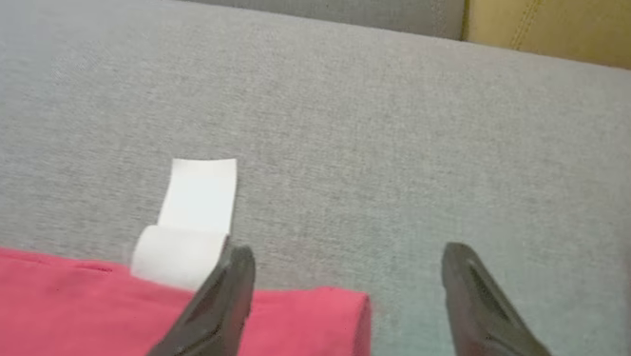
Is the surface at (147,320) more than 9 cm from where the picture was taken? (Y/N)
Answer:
Y.
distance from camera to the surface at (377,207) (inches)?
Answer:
I'd say 7.3 in.
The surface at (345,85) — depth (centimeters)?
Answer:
Approximately 23.9 cm.
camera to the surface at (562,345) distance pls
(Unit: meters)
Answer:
It's roughly 0.152 m from the lens.
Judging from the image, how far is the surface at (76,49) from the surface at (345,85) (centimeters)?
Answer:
My estimate is 13.5 cm.
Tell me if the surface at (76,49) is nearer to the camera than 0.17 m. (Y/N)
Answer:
N.
